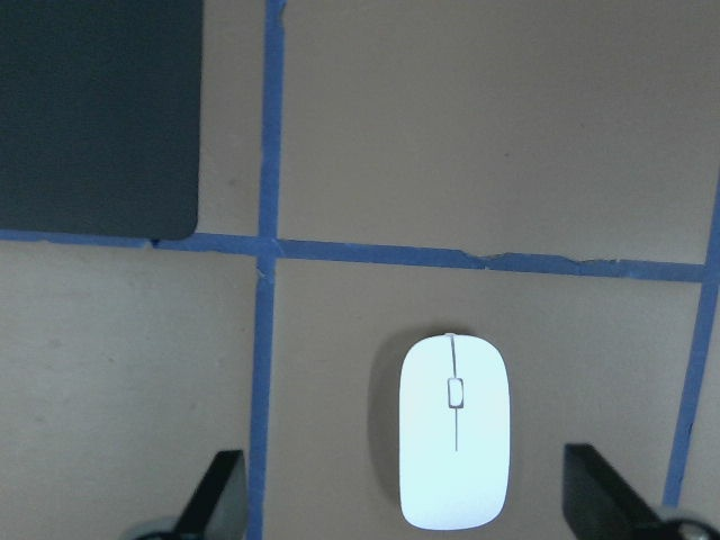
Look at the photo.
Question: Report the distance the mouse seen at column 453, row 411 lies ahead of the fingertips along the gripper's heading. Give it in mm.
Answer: 103 mm

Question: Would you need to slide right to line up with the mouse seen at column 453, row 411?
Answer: yep

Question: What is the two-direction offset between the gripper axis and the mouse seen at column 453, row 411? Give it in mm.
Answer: 34 mm to the right, 26 mm down

